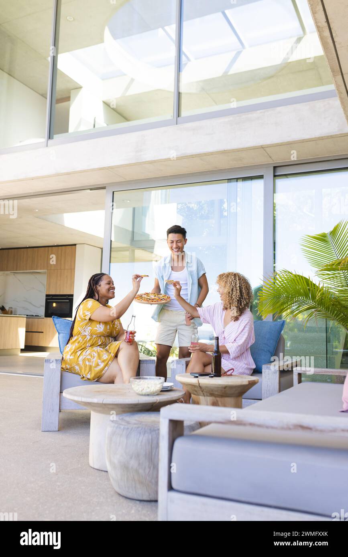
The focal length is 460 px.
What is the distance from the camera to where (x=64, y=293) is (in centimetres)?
1052

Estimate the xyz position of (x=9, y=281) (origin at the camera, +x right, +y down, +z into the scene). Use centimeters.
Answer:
(-442, 9, 1232)

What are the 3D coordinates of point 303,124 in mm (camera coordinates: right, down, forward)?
(1171, -1398, 4152)

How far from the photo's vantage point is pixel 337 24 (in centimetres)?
203

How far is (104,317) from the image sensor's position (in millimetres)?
3178

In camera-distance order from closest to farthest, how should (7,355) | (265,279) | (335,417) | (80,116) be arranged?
(335,417)
(265,279)
(80,116)
(7,355)

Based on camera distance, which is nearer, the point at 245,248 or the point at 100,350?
the point at 100,350

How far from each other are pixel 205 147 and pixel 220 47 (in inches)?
49.9

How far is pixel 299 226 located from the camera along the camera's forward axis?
4.59 meters

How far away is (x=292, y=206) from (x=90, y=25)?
3.41 meters

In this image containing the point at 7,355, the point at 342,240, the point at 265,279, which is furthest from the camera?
the point at 7,355

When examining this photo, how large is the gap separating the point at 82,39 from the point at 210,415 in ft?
18.4

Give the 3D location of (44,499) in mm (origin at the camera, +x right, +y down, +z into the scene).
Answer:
(-529, 901, 1875)

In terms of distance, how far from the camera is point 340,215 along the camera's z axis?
443cm

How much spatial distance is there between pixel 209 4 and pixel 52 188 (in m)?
2.81

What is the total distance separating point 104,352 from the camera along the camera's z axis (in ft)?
10.4

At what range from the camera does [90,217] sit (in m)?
9.06

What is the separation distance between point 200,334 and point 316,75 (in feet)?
9.05

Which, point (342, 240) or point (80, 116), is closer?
point (342, 240)

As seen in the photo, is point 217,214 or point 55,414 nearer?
point 55,414

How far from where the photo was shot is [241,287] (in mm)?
3223

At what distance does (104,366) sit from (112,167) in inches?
103

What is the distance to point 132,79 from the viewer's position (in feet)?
17.7
